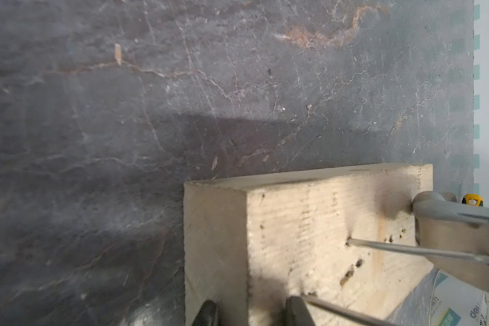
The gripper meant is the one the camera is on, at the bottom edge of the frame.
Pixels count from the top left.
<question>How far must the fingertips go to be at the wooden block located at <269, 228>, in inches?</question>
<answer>The fingertips are 1.2 in from the wooden block located at <269, 228>.</answer>
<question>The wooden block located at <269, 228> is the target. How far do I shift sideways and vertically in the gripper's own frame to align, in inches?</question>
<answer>To line the gripper up with the wooden block located at <269, 228> in its own frame, it should move 0.2 in right and 1.2 in up.</answer>
